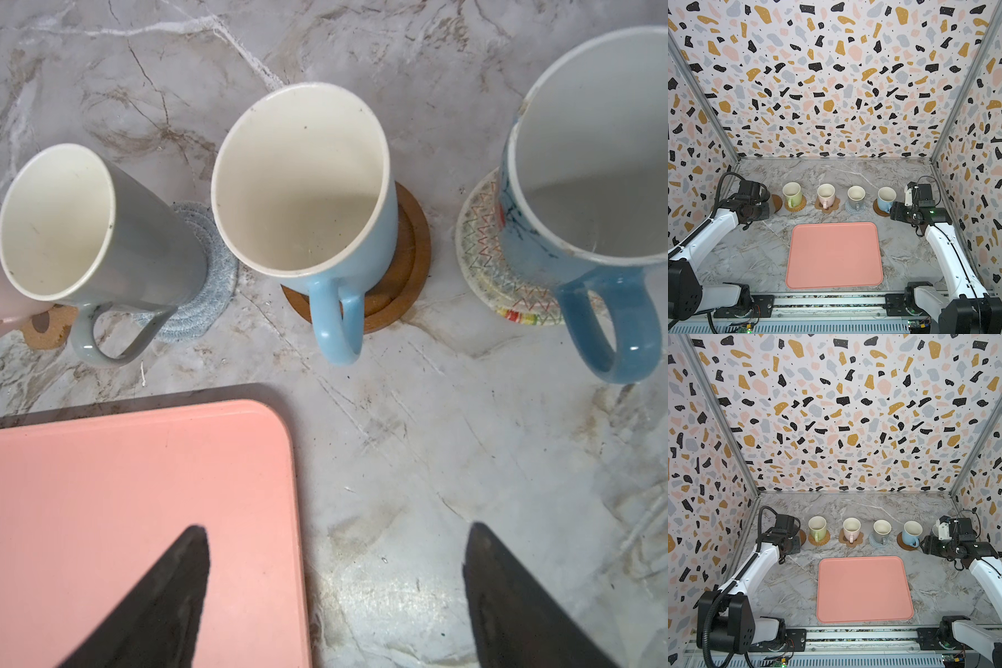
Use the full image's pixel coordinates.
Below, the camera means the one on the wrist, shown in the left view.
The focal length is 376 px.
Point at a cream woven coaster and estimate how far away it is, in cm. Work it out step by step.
Position in the image: (482, 242)
Endpoints: (468, 197), (526, 323)
Size in the image = √((526 − 468)² + (323 − 197)²) = 139 px
True size ≈ 8.5 cm
Depth = focal length × true size ÷ size in the image = 376 × 8.5 ÷ 139 = 23.0 cm
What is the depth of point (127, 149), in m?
0.335
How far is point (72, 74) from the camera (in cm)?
36.4
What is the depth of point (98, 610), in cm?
28.8
